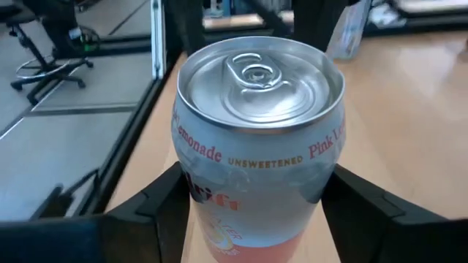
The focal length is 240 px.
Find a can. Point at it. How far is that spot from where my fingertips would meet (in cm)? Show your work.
Where the fingertips would meet: pixel (256, 171), depth ≈ 10.9 cm
Can: pixel (259, 109), depth ≈ 7.4 cm
Ahead = object depth − fingertip depth = 7.4 − 10.9 = -3.5 cm
Right of the fingertips ≈ -0.2 cm
Down from the fingertips ≈ -2.5 cm
Straight-line distance = √(ahead² + right² + down²) = √((-3.5)² + (-0.2)² + (-2.5)²) = 4.3 cm
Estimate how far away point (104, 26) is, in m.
3.182
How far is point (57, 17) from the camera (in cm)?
46.8
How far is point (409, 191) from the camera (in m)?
0.216
